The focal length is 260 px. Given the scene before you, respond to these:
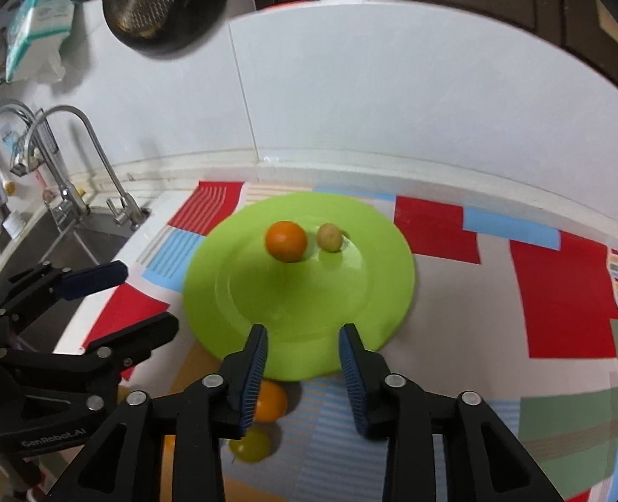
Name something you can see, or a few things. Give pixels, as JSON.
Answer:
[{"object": "sink", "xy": [56, 240]}]

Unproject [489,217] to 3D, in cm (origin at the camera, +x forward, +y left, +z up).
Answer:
(26.0, -21.6, 4.2)

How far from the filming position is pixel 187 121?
0.32 meters

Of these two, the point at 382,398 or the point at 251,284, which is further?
the point at 251,284

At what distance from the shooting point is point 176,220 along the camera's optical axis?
0.32m

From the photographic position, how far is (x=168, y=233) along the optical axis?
0.30 meters

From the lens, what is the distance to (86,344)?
194 millimetres

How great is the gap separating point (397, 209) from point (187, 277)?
23.6cm

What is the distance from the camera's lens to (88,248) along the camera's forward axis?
37.4 centimetres

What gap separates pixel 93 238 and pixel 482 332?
61.9 cm

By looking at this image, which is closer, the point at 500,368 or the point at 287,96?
the point at 500,368

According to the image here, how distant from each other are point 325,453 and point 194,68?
420 mm

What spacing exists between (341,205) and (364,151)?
73mm

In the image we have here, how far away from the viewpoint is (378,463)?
13.0 centimetres

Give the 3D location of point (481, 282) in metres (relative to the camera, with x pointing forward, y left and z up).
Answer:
(0.220, -0.173, -0.030)

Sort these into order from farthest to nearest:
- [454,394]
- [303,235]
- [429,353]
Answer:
[303,235] > [429,353] > [454,394]

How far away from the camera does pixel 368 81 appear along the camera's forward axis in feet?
0.74

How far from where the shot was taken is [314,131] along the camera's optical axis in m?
0.29
